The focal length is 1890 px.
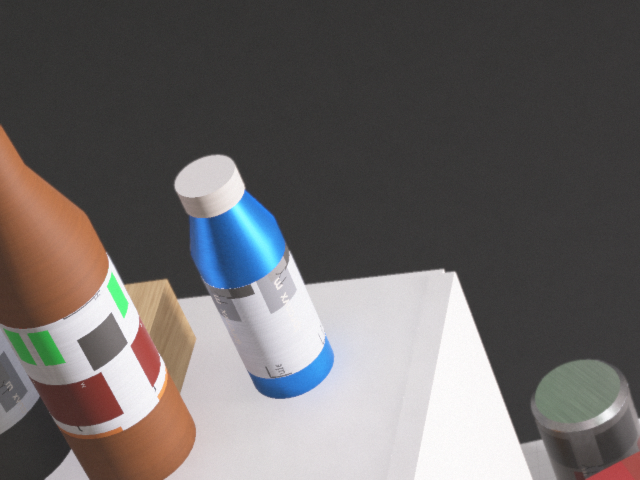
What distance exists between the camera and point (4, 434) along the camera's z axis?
3.065ft

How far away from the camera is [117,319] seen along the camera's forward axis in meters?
0.88

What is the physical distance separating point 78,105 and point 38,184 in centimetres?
253.7

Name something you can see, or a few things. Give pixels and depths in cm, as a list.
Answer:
- bottle (253, 281): 89.8 cm

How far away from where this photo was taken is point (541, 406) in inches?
49.82

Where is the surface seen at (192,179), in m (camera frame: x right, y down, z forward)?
(-0.060, -0.028, 0.885)

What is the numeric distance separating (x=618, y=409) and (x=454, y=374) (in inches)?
12.63

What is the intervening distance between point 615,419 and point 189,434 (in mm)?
403

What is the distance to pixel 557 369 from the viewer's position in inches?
50.66

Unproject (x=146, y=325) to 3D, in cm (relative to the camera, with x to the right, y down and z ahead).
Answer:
(-8.7, 4.3, 95.5)

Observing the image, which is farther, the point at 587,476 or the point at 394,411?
the point at 587,476

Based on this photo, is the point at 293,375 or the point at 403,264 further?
the point at 403,264

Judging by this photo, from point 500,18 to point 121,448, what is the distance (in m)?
2.31

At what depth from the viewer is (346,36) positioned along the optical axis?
10.652 feet

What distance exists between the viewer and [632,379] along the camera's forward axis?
2.42 m

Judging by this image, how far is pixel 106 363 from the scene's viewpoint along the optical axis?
88.3cm

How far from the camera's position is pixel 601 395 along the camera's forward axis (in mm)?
1255

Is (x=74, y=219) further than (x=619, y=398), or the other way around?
(x=619, y=398)
